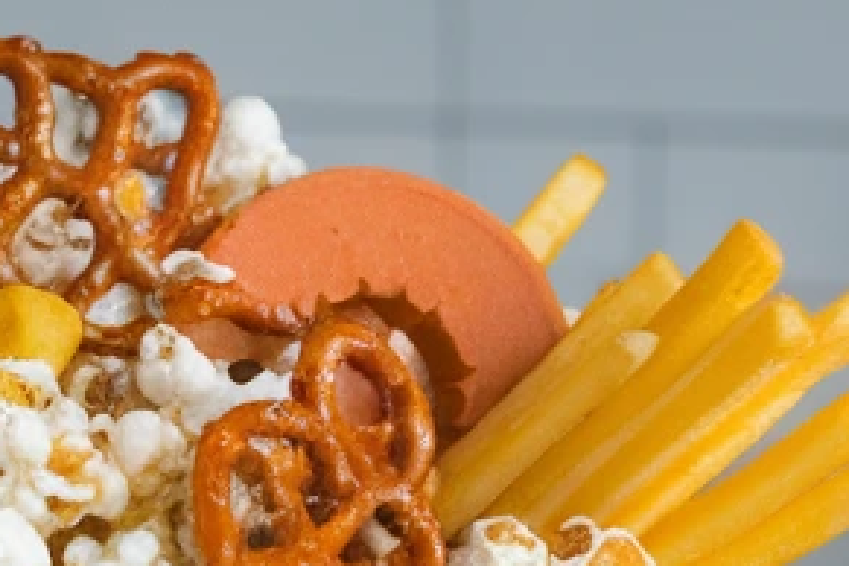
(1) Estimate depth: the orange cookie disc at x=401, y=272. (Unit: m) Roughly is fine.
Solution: 1.08 m
